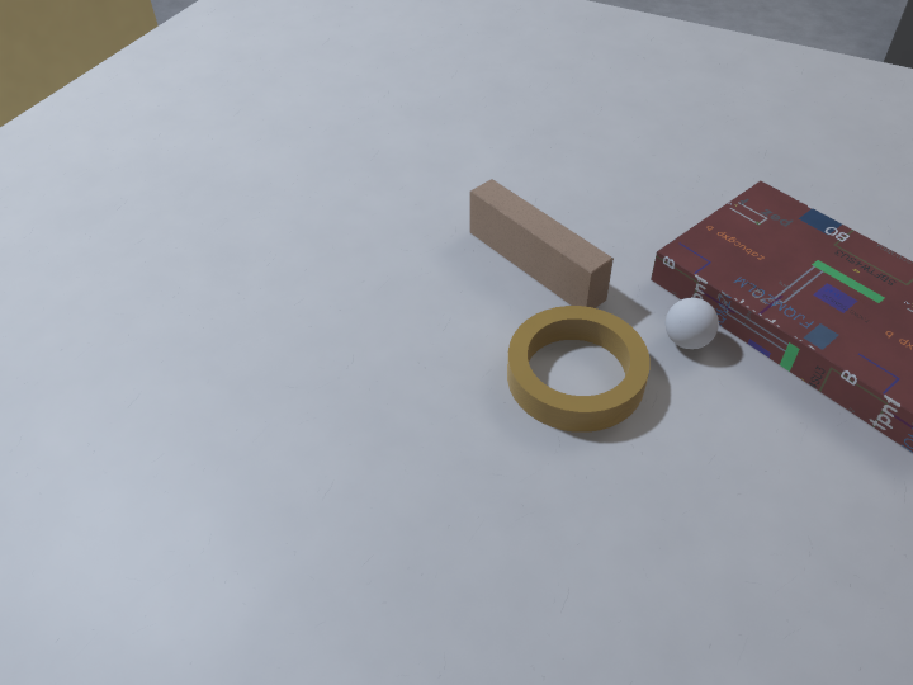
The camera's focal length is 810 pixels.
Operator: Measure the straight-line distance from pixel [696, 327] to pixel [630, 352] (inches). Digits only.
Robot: 2
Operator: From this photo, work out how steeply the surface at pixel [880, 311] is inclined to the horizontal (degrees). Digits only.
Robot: 0
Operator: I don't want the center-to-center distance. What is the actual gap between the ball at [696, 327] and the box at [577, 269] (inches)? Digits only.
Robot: 2
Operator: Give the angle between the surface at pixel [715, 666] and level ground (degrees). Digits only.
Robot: 0
